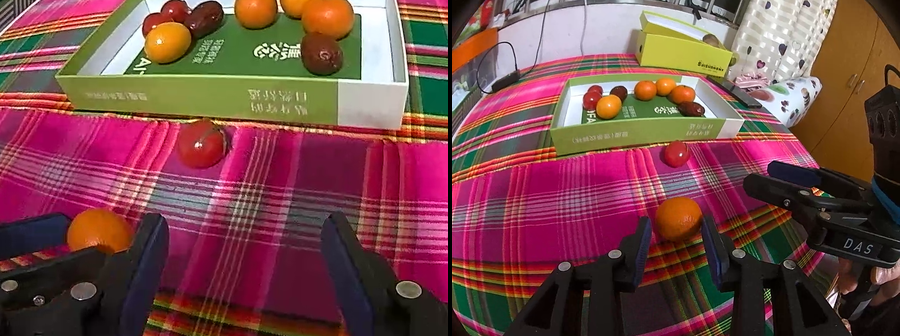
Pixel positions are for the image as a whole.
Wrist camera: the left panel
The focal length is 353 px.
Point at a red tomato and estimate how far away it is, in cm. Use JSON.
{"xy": [203, 144], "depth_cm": 19.2}
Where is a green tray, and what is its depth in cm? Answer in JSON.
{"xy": [222, 98], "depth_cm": 21.0}
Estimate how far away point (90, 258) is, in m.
0.14
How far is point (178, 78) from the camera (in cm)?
20.5
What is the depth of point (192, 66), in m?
0.27
